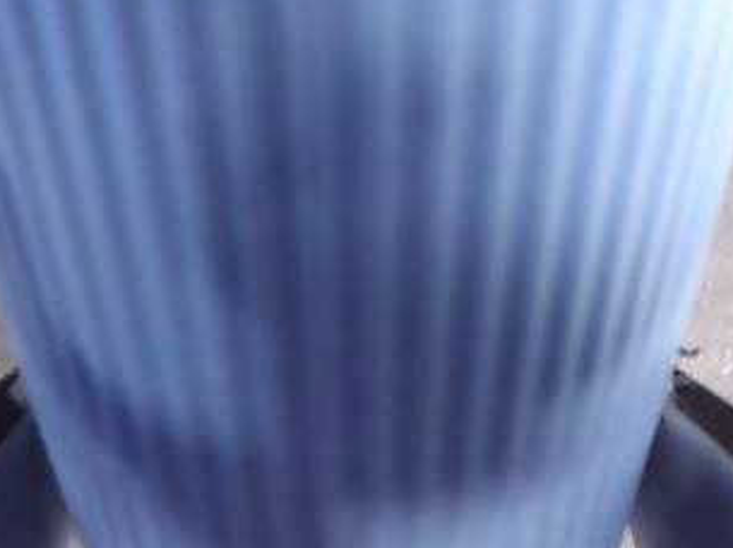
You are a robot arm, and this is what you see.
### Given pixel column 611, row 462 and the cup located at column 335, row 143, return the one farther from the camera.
It would be pixel column 611, row 462.

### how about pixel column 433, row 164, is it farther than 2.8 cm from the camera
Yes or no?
yes

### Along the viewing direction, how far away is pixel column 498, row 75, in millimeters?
Depth: 60 mm.

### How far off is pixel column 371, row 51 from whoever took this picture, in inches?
Its depth is about 2.3 in.

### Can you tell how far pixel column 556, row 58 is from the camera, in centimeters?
I'd say 6.1 cm.

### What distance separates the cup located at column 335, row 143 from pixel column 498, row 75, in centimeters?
1.0 cm or so.

